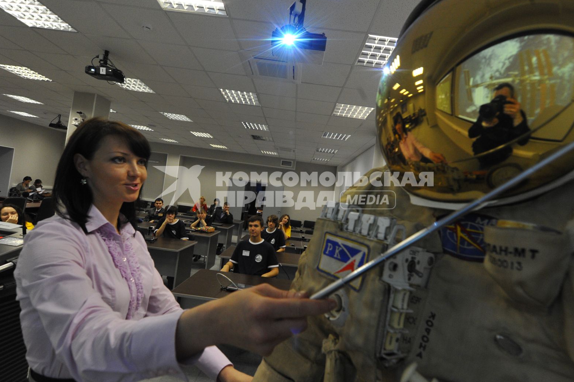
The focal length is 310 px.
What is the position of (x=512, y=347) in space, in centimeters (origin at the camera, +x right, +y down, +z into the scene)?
(29, 20, 39)

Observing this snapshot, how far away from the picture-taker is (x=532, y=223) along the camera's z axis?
1.27 ft

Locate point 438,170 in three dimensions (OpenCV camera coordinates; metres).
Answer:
(0.23, -0.03, 0.46)

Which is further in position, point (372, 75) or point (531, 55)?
point (372, 75)

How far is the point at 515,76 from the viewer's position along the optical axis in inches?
14.9

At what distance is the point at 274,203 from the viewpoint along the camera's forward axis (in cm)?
1326

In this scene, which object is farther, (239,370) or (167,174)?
(167,174)

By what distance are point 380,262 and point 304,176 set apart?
11.1m

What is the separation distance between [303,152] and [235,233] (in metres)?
3.54

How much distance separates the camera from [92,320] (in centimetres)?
54

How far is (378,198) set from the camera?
62cm

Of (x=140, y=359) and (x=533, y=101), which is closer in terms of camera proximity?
(x=533, y=101)

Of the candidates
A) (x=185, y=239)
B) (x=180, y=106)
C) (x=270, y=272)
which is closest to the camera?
(x=270, y=272)

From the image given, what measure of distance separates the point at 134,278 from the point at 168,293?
157 millimetres

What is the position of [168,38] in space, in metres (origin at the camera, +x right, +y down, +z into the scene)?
(-1.27, -1.64, 3.38)

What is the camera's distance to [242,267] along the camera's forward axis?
3.51 metres

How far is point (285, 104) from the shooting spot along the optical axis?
5056 mm

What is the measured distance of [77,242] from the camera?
0.77 m

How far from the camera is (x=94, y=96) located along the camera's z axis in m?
6.24

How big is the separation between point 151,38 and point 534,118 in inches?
152

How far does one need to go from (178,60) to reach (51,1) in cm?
130

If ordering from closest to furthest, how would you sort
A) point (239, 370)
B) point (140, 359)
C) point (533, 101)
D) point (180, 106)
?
point (533, 101), point (140, 359), point (239, 370), point (180, 106)

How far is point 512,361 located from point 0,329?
6.59 feet
